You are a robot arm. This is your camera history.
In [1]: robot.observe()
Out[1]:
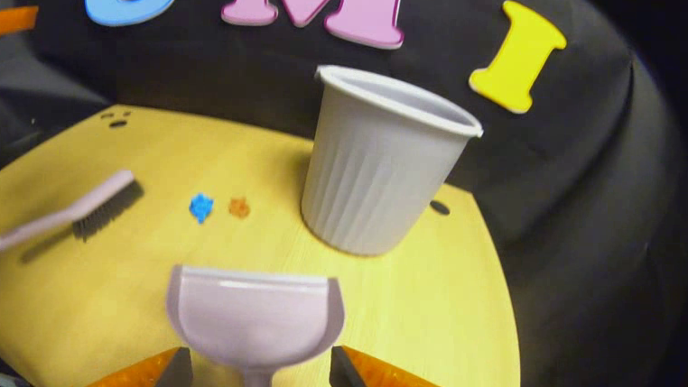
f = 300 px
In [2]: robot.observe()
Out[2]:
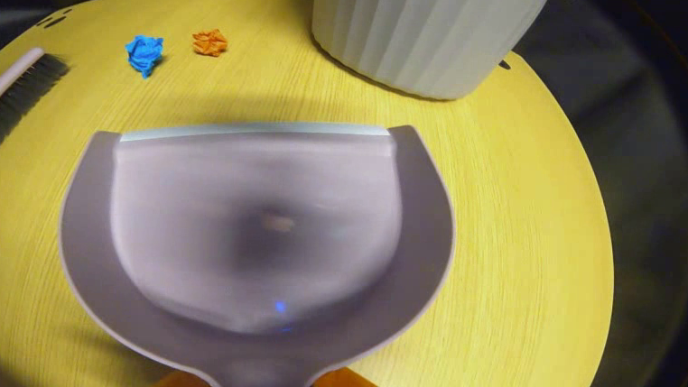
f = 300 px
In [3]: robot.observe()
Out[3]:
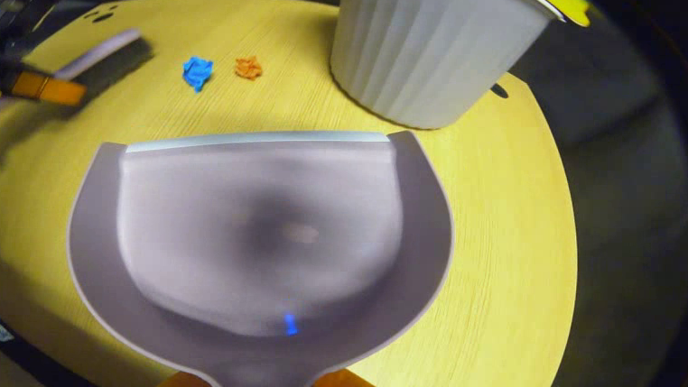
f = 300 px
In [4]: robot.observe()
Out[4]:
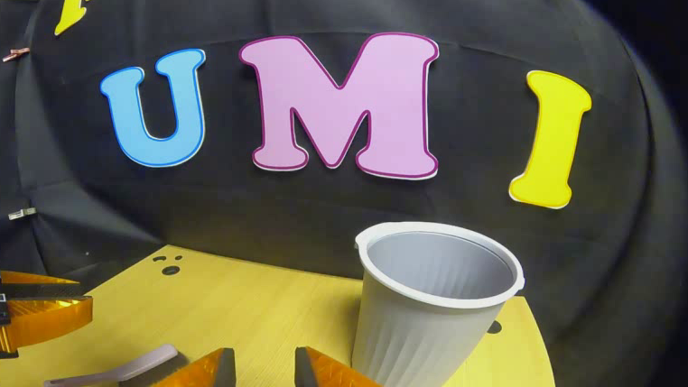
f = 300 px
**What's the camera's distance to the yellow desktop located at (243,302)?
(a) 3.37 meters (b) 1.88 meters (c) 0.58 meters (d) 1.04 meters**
(c) 0.58 meters

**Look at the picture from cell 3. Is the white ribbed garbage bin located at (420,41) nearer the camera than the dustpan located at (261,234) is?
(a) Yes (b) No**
(b) No

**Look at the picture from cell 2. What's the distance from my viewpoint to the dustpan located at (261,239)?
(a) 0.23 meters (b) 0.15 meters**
(b) 0.15 meters

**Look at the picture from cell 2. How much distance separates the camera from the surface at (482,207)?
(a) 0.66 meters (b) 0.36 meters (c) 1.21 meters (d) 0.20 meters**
(d) 0.20 meters

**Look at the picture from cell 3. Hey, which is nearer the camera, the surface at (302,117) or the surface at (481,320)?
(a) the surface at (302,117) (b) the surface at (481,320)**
(b) the surface at (481,320)

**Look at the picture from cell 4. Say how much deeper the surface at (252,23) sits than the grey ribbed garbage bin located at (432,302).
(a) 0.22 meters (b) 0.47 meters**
(a) 0.22 meters

